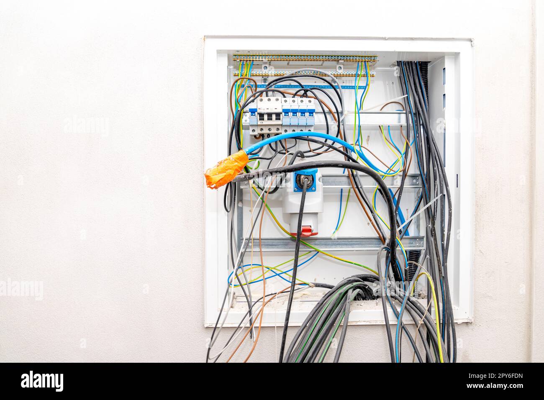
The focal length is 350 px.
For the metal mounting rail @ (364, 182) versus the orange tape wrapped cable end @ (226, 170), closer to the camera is the orange tape wrapped cable end.
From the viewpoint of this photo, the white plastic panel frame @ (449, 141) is 755 millimetres away.
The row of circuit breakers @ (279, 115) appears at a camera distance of 736 millimetres.
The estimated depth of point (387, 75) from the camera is 850 millimetres.
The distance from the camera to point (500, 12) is 740 millimetres.
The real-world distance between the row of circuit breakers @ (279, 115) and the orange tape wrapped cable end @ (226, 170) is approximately 178 millimetres.
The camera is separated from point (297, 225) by 760 millimetres.
